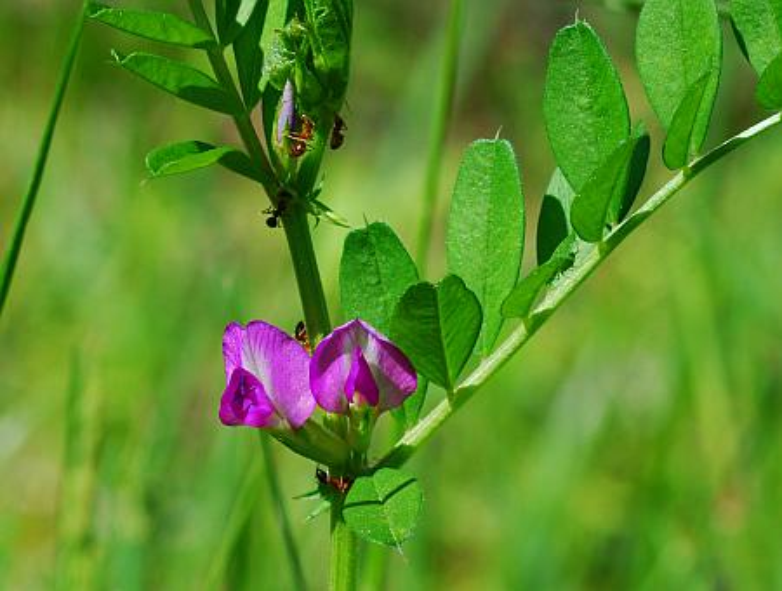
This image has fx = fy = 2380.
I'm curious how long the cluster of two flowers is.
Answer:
0.019 metres
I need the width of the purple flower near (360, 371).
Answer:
0.011 metres
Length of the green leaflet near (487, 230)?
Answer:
0.024 metres
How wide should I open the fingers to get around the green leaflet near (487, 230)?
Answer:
0.008 metres
